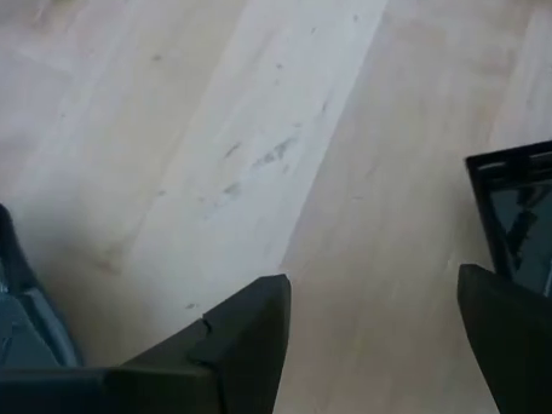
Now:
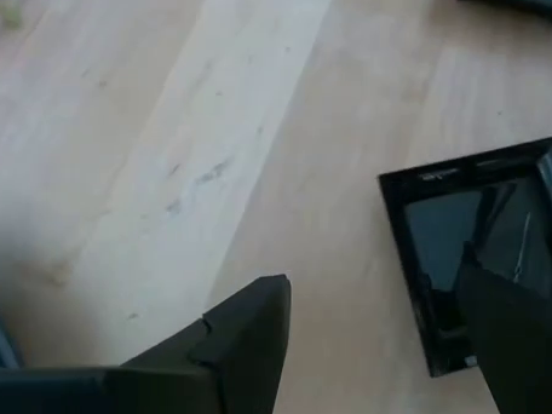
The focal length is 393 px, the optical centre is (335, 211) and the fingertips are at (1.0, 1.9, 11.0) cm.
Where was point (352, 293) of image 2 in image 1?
[425, 289]
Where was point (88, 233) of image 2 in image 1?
[143, 216]
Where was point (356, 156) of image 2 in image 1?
[432, 137]
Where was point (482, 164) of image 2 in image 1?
out of view
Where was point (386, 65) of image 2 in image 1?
[467, 35]
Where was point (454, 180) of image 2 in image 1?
out of view
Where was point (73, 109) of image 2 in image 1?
[126, 84]
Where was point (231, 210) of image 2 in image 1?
[294, 194]
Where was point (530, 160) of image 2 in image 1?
out of view
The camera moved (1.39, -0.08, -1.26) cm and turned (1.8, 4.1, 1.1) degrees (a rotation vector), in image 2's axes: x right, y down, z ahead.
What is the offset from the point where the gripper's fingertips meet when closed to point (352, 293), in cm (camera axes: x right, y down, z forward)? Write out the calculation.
In image 1: (425, 289)
Lens distortion: small
Corrected for the turn = (425, 289) rotated by (-1.8, -4.1, -1.1) degrees = (398, 299)
Shift in x = 398 - 352 = 46 px
Pixels from centre = 398 - 335 = 63 px
Depth = (focal length * move right - pixels from centre * move ahead) / shift = (393 * 1.39 - 63 * (-1.26)) / 46 = (546.27 - (-79.38)) / 46 = 625.65 / 46 = 13.6 cm
Right of the camera = (x - centre x) * depth / focal length = (352 - 335) * 13.6 / 393 = 0.6 cm
Down from the camera = (y - centre y) * depth / focal length = (293 - 211) * 13.6 / 393 = 2.8 cm
From the fingertips = (right, down, depth) - fingertips = (0.6, 2.8, 13.6) - (1.0, 1.9, 11.0) = (-0.4, 0.9, 2.6) cm
Would closing now pinch that exact spot? no
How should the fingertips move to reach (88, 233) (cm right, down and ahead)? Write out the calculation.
In image 1: (143, 216)
Lens distortion: small
Corrected for the turn = (143, 216) rotated by (-1.8, -4.1, -1.1) degrees = (107, 233)
Shift in x = 107 - 88 = 19 px
Pixels from centre = 107 - 335 = -228 px
Depth = (focal length * move right - pixels from centre * move ahead) / shift = (393 * 1.39 - (-228) * (-1.26)) / 19 = (546.27 - 287.28) / 19 = 258.99 / 19 = 13.6 cm
Right of the camera = (x - centre x) * depth / focal length = (88 - 335) * 13.6 / 393 = -8.5 cm
Down from the camera = (y - centre y) * depth / focal length = (233 - 211) * 13.6 / 393 = 0.8 cm
From the fingertips = (right, down, depth) - fingertips = (-8.5, 0.8, 13.6) - (1.0, 1.9, 11.0) = (-9.5, -1.1, 2.6) cm
Would closing now pinch that exact spot? no
